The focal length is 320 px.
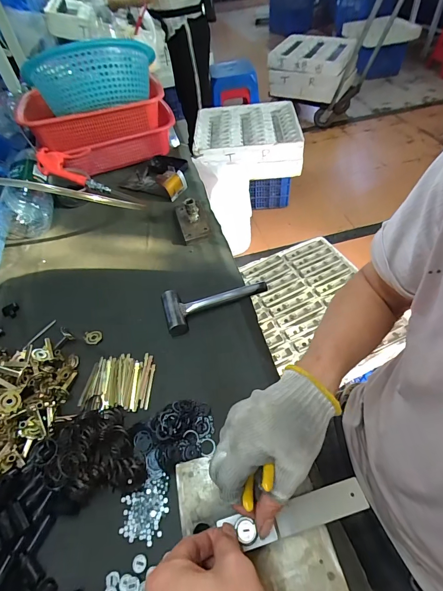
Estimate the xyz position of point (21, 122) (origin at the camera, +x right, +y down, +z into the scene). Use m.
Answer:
(-0.464, -0.400, 0.734)

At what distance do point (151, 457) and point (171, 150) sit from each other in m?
0.79

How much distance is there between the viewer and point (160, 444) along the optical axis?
403mm

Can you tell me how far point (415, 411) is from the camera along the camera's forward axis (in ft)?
1.22

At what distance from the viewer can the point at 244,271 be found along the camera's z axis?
3.671 feet

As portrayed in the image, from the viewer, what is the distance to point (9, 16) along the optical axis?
4.194 feet

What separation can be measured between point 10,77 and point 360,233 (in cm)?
164.8

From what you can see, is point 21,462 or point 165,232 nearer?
point 21,462

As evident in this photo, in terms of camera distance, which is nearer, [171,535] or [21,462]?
[171,535]

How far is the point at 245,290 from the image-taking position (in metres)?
0.54

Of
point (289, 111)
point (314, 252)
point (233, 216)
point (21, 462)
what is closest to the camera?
point (21, 462)

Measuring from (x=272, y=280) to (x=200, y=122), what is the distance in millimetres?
1176

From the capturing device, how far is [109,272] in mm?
642

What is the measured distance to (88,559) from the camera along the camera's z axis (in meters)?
0.35

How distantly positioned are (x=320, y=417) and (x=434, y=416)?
0.450 ft

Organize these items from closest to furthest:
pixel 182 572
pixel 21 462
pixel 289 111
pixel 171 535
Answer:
1. pixel 182 572
2. pixel 171 535
3. pixel 21 462
4. pixel 289 111

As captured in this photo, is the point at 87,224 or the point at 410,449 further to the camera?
the point at 87,224

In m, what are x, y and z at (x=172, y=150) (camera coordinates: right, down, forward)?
(-0.138, -0.410, 0.896)

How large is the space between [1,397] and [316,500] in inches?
16.46

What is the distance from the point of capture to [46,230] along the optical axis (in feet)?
2.47

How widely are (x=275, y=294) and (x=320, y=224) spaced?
91.5cm

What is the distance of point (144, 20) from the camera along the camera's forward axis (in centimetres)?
141.5

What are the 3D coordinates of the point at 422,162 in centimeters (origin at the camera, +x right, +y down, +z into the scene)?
(138.4, -91.4, 218.7)
